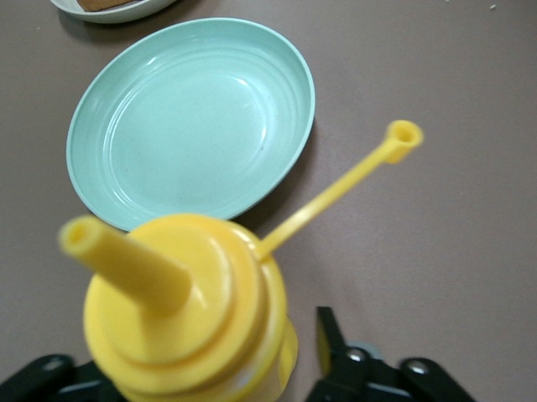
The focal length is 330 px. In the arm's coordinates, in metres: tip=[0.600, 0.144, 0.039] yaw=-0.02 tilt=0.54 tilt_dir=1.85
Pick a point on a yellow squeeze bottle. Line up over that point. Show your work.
Yellow squeeze bottle: pixel (187, 324)
Where the gripper would land: (249, 320)
Offset right in the image ~ 0.006 m (measured in the arm's xy plane; from this camera angle, the point appears left of the landing spot)
Offset up in the image ~ -0.006 m
Image right, in the arm's axes = (cos(yaw), sin(yaw)) = (cos(-0.02), sin(-0.02)) = (1.000, -0.020)
Image up, in the arm's axes = (-sin(yaw), cos(yaw)) = (0.020, 1.000)
Move = offset right * image right + offset up * image up = 0.006 * (1.000, -0.020) + (-0.006) * (0.020, 1.000) = (0.006, -0.006) m
New position = tip + move = (0.600, 0.144) + (0.006, -0.006) = (0.606, 0.138) m
Length of the move = sqrt(0.006**2 + (-0.006)**2) = 0.008 m
Lined up before moving (within 0.02 m)? 0.008 < 0.02, so yes
